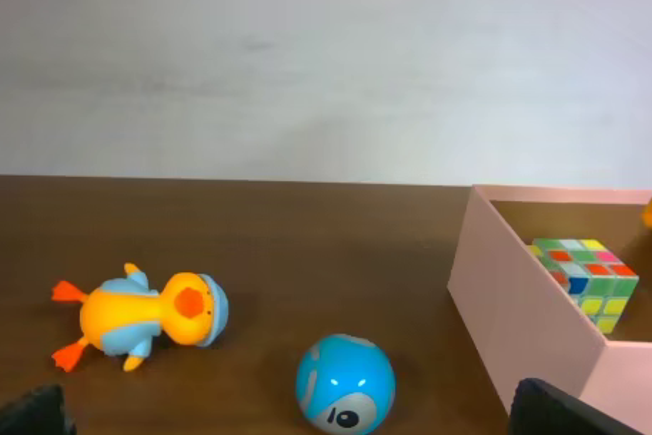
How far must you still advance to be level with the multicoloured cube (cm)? about 23.6 centimeters
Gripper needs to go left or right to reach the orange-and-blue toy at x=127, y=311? left
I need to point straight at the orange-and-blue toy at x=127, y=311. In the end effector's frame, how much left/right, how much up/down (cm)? 11.3 centimeters left, 10.7 centimeters down
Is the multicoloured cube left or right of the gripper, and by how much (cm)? 21.9 centimeters right
